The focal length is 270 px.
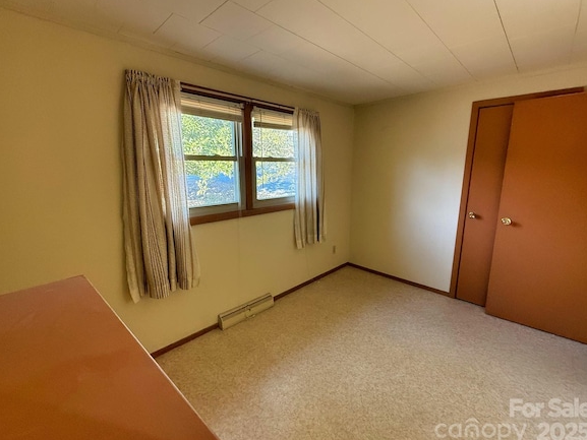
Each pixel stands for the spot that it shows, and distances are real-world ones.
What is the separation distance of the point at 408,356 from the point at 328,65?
2.36 metres

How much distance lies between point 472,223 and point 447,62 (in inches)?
62.9

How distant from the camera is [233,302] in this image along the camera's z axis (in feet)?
8.35

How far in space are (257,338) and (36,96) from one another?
2.19 m

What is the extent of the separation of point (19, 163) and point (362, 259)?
3549 millimetres

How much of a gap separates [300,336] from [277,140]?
6.11 ft

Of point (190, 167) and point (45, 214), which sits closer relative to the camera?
point (45, 214)

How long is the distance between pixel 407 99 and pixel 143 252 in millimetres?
3100

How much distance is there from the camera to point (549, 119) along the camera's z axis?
222 cm

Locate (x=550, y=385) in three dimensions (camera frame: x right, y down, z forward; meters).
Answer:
(1.70, 1.09, 1.83)

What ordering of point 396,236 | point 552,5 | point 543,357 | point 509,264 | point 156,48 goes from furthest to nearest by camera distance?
point 396,236 > point 509,264 > point 543,357 > point 156,48 > point 552,5

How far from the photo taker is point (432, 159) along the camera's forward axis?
2999 millimetres

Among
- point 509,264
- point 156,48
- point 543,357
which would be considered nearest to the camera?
point 156,48

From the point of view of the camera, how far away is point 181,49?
1.82 m

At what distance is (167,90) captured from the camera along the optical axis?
1.82 metres

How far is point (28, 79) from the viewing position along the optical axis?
1.40 m

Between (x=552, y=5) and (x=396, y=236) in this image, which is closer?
(x=552, y=5)

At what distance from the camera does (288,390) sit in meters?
1.77

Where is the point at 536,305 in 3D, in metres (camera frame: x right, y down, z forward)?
(2.15, 0.76, 2.43)

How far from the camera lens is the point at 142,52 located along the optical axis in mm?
1767

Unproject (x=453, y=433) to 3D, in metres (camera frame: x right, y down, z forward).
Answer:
(0.87, 1.16, 1.50)

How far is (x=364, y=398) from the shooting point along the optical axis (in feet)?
5.63
